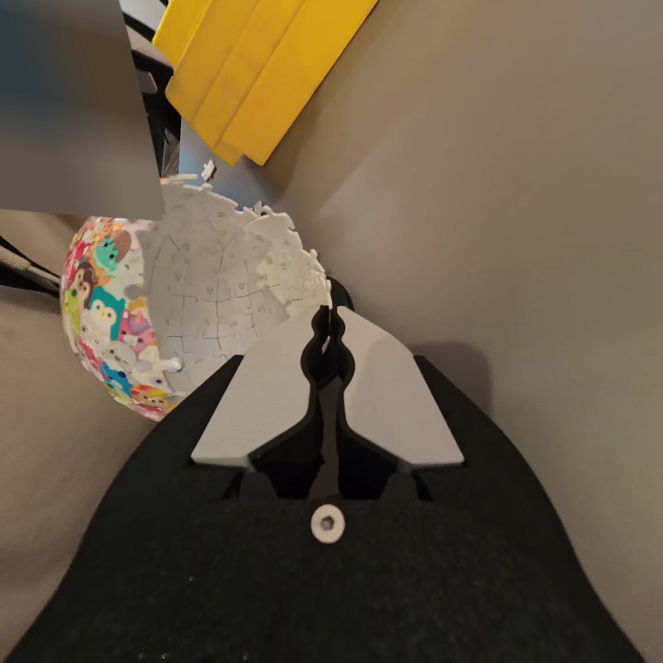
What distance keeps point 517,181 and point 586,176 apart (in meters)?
0.03

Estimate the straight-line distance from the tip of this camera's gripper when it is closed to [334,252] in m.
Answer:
0.08

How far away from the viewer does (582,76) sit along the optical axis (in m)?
0.13

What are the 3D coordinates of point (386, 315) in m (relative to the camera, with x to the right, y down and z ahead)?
(0.033, -0.010, 0.169)

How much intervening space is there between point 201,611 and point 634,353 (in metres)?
0.15

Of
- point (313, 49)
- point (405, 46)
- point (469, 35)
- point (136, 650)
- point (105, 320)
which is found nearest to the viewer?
point (136, 650)

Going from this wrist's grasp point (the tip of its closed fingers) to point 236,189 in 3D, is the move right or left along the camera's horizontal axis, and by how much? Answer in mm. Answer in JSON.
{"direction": "left", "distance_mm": 115}

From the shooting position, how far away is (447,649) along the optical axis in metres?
0.04

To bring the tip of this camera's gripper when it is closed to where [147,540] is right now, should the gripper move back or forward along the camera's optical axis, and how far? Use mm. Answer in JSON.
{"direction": "back", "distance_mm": 94}

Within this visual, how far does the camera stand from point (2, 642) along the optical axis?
16.9 cm

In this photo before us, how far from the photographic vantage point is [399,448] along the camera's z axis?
6.6cm

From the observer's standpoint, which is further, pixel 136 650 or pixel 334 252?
pixel 334 252

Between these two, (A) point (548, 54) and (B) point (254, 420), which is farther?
(A) point (548, 54)

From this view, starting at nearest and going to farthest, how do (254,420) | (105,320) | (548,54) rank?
(254,420)
(105,320)
(548,54)

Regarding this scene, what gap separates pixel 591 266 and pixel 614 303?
0.02 metres

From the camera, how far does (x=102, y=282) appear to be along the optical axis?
9.5 cm

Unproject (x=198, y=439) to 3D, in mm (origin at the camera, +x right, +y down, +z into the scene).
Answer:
(-32, 26, 67)

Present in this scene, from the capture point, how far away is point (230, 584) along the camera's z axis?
42 millimetres

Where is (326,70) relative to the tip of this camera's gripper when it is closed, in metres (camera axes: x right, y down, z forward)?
(-0.004, -0.239, 0.123)

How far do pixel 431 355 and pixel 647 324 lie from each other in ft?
0.26

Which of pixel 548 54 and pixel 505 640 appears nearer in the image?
pixel 505 640

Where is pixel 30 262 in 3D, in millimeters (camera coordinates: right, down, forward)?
(-220, -51, 204)

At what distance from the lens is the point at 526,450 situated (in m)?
0.11

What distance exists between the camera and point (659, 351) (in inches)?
3.85

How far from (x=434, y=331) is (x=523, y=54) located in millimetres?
161

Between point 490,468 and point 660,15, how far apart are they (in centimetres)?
20.5

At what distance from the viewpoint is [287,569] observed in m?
0.04
